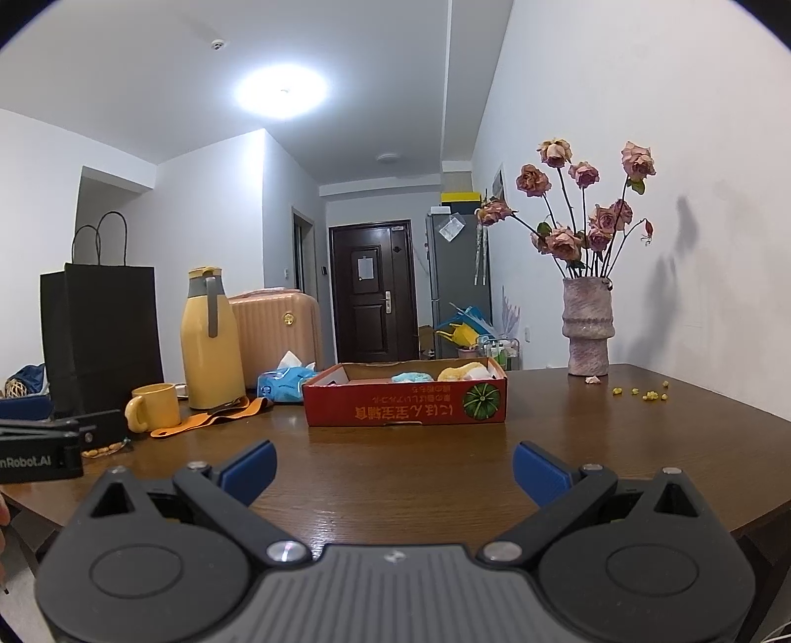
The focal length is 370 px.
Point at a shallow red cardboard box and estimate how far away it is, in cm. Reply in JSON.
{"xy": [406, 403], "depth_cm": 57.5}
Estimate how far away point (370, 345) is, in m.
5.29
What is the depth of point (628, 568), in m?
0.04
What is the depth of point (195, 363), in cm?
71.8
